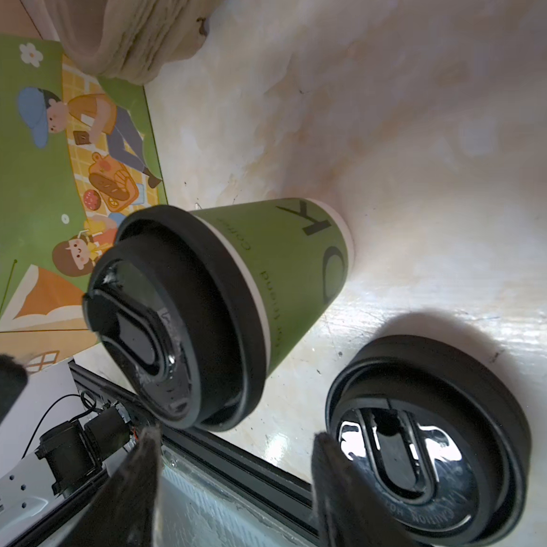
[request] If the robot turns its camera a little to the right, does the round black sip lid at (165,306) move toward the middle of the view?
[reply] No.
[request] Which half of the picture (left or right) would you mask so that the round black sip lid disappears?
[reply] Left.
